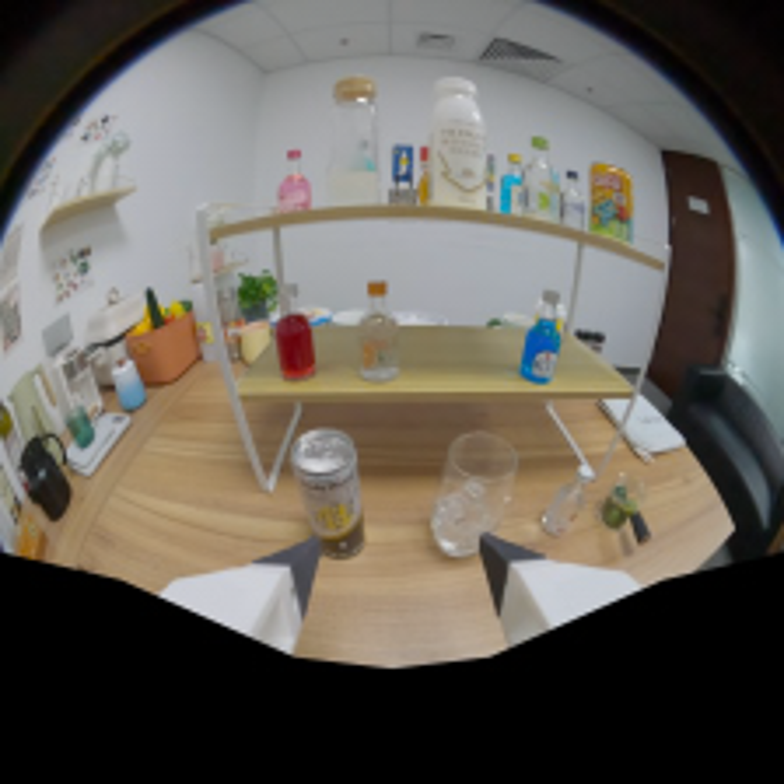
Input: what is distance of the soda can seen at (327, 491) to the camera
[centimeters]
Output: 23.3
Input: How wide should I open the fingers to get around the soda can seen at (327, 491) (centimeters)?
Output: 4.8
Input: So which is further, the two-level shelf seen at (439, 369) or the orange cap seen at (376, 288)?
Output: two-level shelf
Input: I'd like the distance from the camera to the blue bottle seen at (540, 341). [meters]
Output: 0.284
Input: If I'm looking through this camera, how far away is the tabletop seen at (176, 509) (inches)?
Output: 12.8
